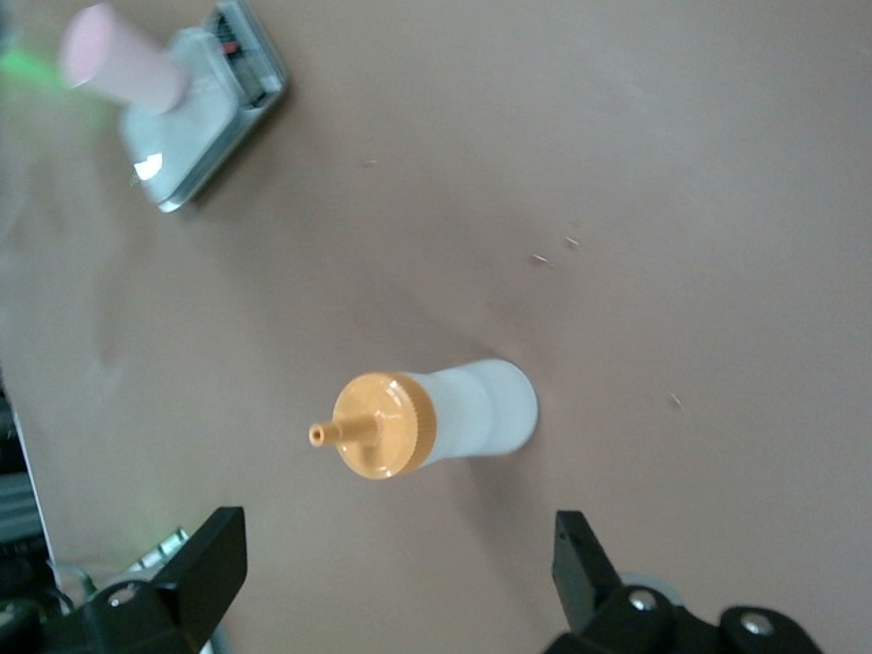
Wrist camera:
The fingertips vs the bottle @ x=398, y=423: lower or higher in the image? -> Lower
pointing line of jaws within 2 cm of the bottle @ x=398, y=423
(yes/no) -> Yes
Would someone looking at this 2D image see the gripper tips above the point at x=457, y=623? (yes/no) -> Yes
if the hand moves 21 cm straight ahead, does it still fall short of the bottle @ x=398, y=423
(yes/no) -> No
